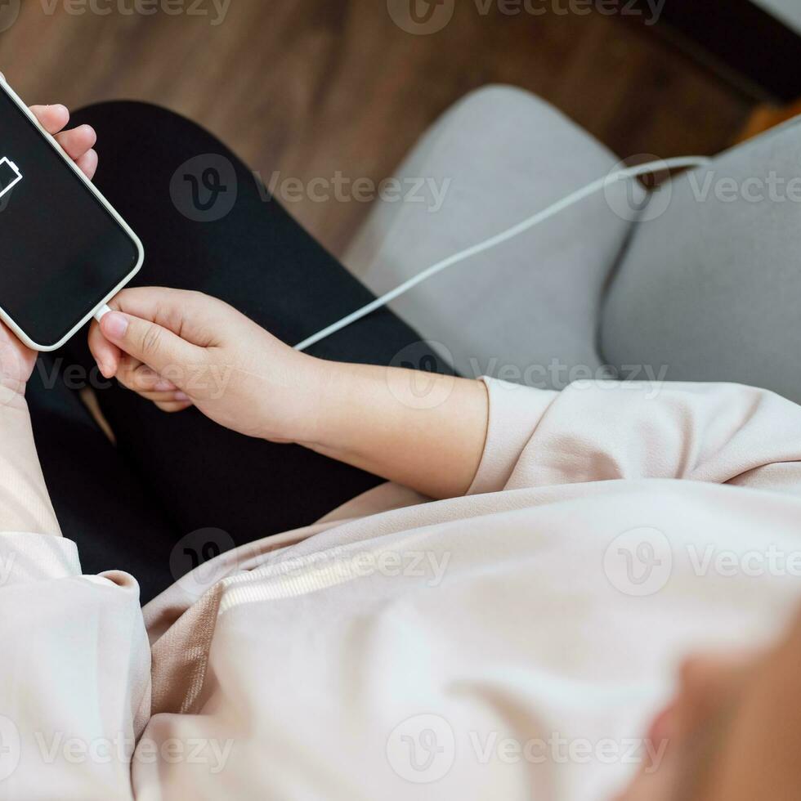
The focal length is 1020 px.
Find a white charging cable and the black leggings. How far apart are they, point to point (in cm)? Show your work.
White charging cable: pixel (503, 235), depth ≈ 55.4 cm
Black leggings: pixel (154, 448), depth ≈ 51.3 cm
Difference in the image plane ≈ 21.7 cm
Depth difference = 55.4 - 51.3 = 4.1 cm
Straight-line distance = √(difference in the image plane² + depth difference²) = √(21.7² + 4.1²) = 22.1 cm
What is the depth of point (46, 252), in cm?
45.7
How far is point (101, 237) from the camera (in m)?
0.469
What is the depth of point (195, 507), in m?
0.506
